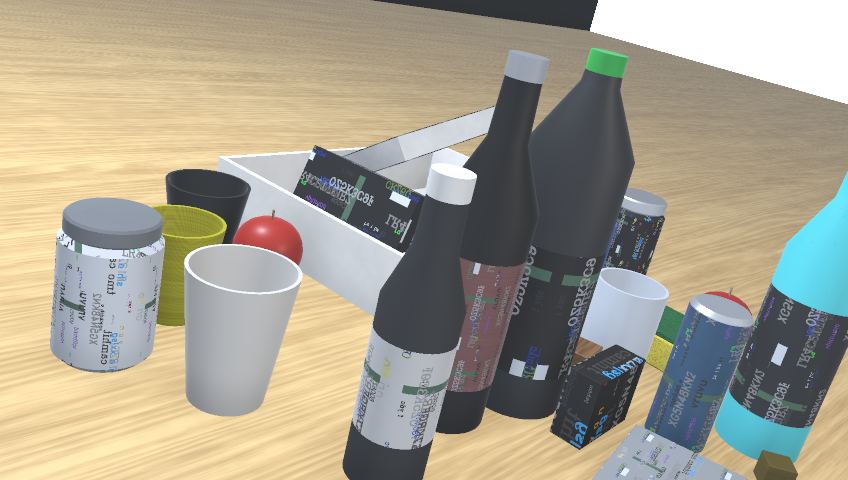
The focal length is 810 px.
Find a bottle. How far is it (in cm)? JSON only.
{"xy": [413, 340], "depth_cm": 52.1}
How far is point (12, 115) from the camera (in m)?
1.168
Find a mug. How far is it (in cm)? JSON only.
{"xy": [625, 311], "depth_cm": 78.5}
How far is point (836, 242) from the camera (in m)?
0.659
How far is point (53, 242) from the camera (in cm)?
81.8
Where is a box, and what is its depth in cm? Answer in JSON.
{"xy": [596, 395], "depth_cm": 65.4}
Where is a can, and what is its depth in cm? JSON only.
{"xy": [699, 370], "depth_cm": 66.9}
